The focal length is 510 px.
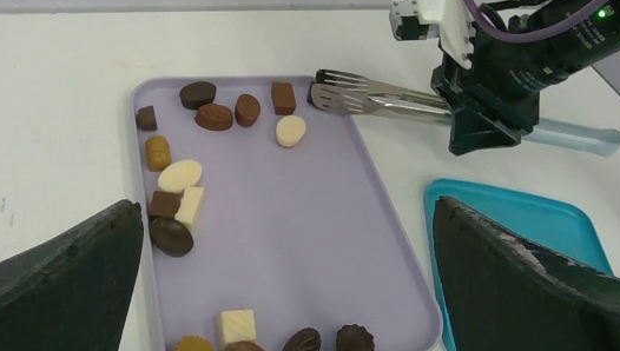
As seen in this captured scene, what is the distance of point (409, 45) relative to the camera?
2.185 feet

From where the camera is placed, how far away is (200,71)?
0.532 m

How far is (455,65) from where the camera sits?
1.355 feet

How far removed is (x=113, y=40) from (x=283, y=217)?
271 millimetres

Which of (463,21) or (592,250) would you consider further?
(592,250)

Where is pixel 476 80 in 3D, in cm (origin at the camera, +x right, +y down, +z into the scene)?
(13.1, -7.6, 40.3)

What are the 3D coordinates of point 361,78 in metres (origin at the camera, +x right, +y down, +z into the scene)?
(0.051, -0.099, 0.511)

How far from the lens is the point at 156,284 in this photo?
373 mm

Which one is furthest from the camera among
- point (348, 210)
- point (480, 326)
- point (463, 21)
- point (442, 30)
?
point (348, 210)

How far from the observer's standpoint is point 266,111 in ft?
1.703

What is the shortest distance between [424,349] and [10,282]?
0.370m

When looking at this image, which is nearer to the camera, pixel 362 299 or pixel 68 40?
pixel 362 299

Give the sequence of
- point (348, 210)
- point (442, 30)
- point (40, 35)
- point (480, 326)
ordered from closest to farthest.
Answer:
point (480, 326) → point (442, 30) → point (348, 210) → point (40, 35)

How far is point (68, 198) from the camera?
40.3 centimetres

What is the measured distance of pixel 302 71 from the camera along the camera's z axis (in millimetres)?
576

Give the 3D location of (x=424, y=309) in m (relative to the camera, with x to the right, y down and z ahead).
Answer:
(0.094, 0.110, 0.430)

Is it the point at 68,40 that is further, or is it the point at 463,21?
the point at 68,40

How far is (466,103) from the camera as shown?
42.5 centimetres

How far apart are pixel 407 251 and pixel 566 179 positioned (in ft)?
0.816

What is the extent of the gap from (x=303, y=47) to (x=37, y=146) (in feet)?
1.035

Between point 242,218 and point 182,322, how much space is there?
10.1 centimetres

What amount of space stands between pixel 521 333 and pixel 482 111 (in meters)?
0.364

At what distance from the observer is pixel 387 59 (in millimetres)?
633
